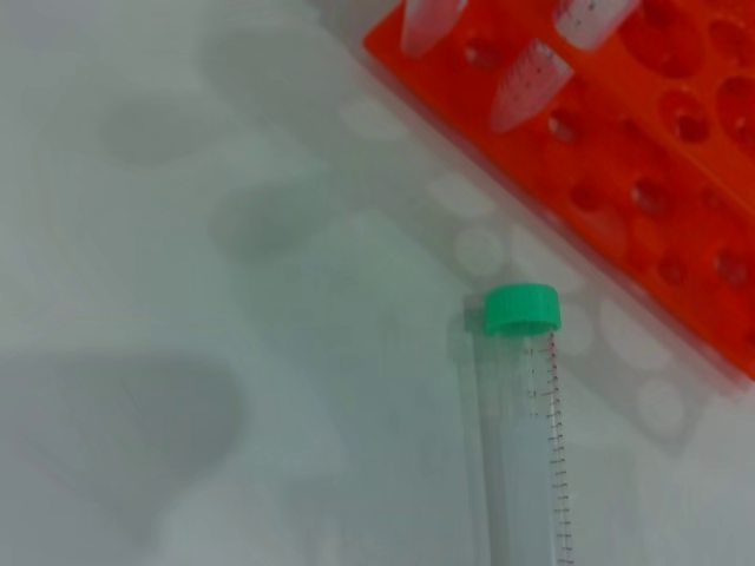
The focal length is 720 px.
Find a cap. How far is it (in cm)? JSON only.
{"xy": [525, 309], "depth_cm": 19.5}
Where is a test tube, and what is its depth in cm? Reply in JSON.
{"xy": [520, 400], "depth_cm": 20.3}
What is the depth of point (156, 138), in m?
0.195
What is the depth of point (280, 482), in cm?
17.6
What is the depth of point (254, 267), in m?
0.192
